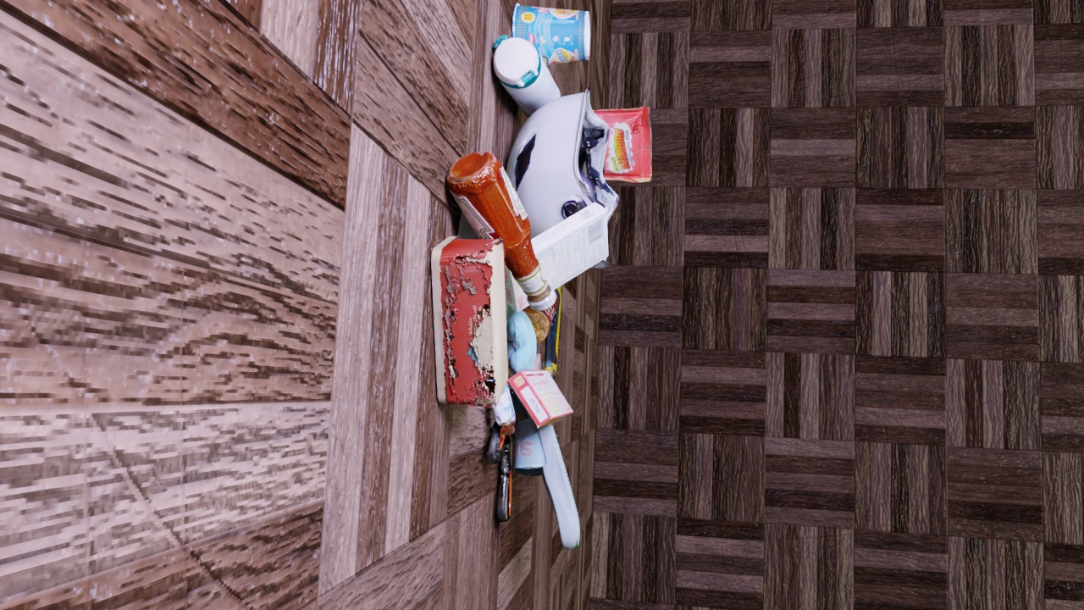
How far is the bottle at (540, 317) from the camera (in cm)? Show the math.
Endpoints: (526, 314), (561, 292)
Physical size ≈ 6.8 cm
Size in the image = sqrt((561 - 526)^2 + (314 - 292)^2) = 41 px
Focal length ≈ 780 px
Distance from the camera = focal length * physical size / size in the image = 780 * 6.8 / 41 = 129.4 cm
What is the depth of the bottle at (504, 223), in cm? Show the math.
Endpoints: (462, 156), (551, 307)
Physical size ≈ 19.5 cm
Size in the image = sqrt((551 - 462)^2 + (307 - 156)^2) = 175 px
Distance from the camera = focal length * physical size / size in the image = 780 * 19.5 / 175 = 86.9 cm
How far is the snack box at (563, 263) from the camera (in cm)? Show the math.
Endpoints: (506, 287), (607, 225)
Physical size ≈ 15.3 cm
Size in the image = sqrt((607 - 506)^2 + (287 - 225)^2) = 119 px
Distance from the camera = focal length * physical size / size in the image = 780 * 15.3 / 119 = 100.3 cm
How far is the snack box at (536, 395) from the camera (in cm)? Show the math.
Endpoints: (523, 370), (554, 421)
Physical size ≈ 8.5 cm
Size in the image = sqrt((554 - 523)^2 + (421 - 370)^2) = 60 px
Distance from the camera = focal length * physical size / size in the image = 780 * 8.5 / 60 = 110.5 cm
